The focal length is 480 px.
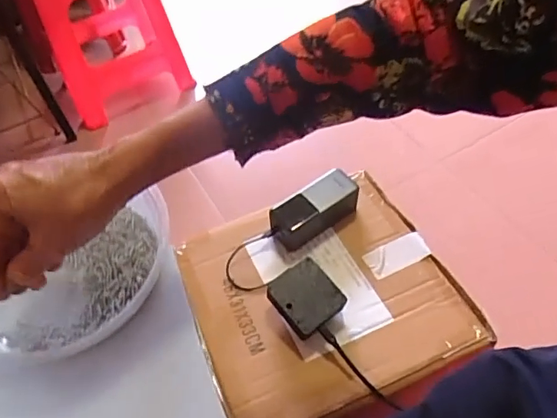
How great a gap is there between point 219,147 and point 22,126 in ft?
4.75

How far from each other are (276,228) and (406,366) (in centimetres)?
24.5

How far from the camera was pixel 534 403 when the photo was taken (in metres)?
0.41

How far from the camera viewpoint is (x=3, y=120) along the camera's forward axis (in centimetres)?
148.3

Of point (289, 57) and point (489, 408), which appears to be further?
point (489, 408)

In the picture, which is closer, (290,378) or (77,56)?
(290,378)

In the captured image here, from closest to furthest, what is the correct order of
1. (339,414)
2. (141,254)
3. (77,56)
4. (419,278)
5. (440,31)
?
1. (440,31)
2. (141,254)
3. (339,414)
4. (419,278)
5. (77,56)

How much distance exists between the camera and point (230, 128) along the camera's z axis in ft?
1.05

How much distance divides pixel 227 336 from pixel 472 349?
0.993 ft

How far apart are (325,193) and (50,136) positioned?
4.115 feet

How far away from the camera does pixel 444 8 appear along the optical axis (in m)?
0.30

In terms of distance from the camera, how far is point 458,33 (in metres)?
0.30

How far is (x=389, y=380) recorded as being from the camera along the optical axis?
22.86 inches

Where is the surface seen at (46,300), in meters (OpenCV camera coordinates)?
(-0.191, 0.075, 0.389)

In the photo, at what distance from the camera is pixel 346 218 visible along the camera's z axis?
28.54 inches

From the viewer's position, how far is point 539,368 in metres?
0.44

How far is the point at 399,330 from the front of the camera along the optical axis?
2.032ft

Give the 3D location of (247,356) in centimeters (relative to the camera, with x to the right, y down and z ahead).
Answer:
(-4.0, 18.6, 60.7)

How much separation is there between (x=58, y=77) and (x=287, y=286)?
1.57 meters

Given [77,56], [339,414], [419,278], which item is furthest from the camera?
[77,56]

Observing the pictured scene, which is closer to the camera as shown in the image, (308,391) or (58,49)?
(308,391)

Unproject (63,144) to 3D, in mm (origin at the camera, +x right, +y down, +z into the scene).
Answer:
(-717, -216, 1579)

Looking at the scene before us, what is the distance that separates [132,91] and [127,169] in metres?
1.39
